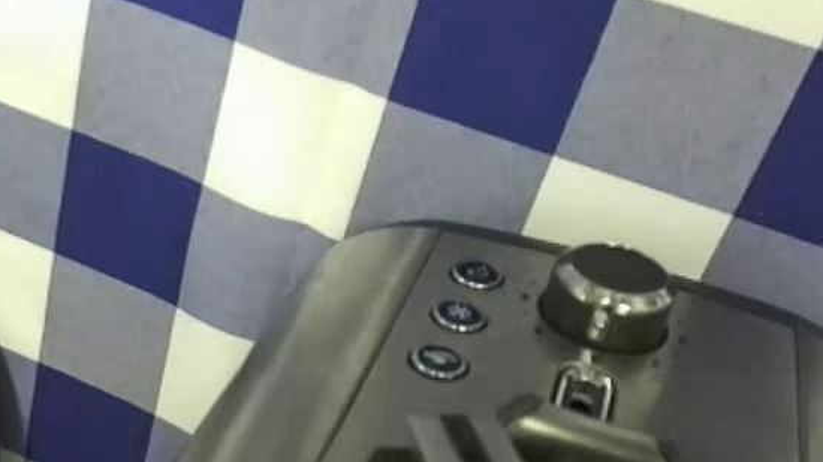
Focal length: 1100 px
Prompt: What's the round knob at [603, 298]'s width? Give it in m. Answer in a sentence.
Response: It measures about 0.025 meters.

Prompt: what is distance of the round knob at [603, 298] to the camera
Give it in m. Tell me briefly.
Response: 0.223 meters or so.

